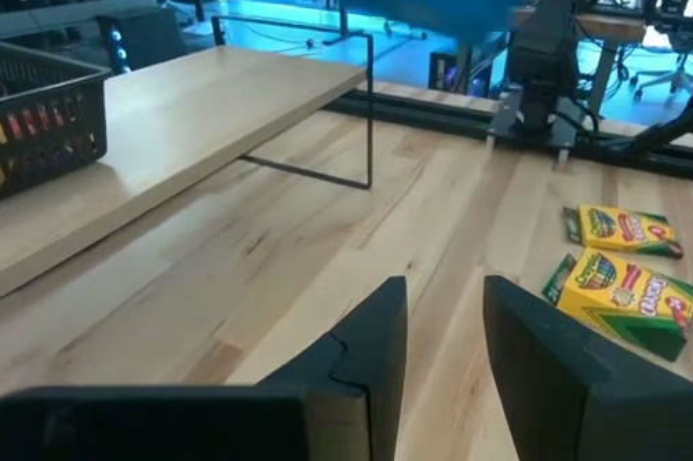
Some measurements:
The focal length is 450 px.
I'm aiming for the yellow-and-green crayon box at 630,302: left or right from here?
right
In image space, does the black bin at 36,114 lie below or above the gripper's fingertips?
above
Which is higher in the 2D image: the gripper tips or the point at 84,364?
the gripper tips
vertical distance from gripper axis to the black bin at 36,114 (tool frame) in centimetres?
2.6 cm up
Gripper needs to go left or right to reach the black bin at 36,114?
left
